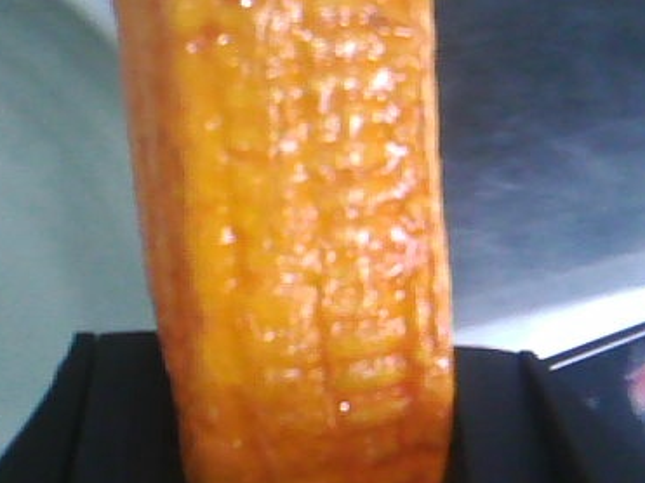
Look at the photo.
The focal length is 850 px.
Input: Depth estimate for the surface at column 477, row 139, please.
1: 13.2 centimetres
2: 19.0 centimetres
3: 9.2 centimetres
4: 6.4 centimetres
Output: 2
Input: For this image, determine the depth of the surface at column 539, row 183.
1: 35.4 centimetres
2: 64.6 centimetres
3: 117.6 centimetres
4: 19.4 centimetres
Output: 4
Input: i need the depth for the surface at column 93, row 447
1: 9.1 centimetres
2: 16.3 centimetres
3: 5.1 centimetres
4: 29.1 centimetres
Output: 1
